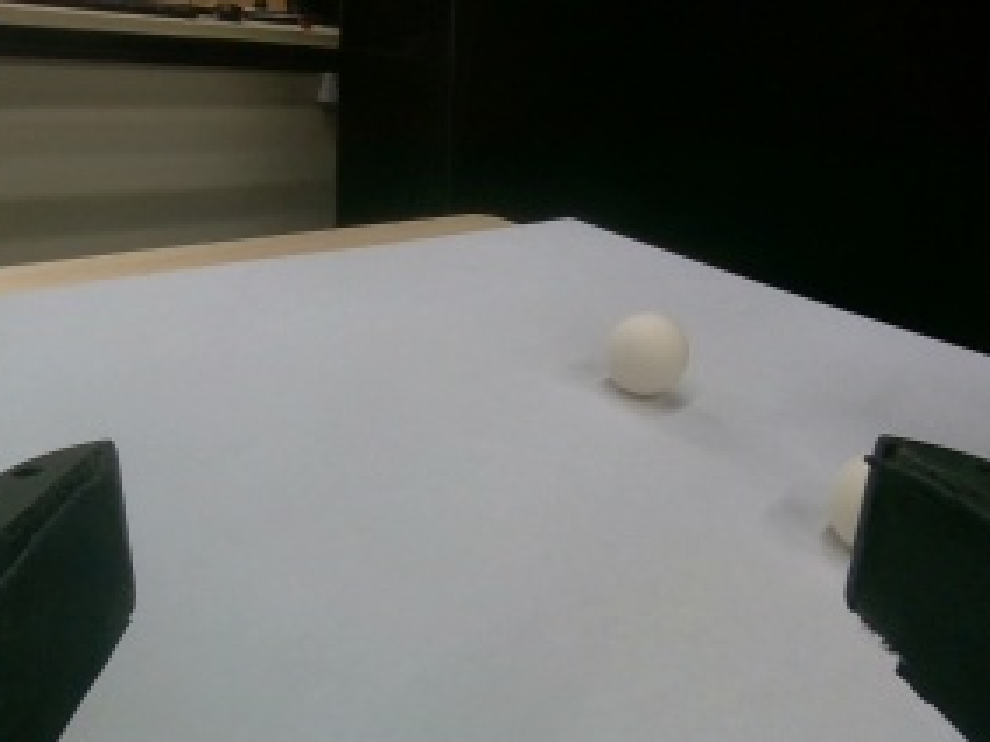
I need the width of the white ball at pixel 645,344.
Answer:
1.4 inches
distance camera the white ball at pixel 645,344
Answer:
13.9 inches
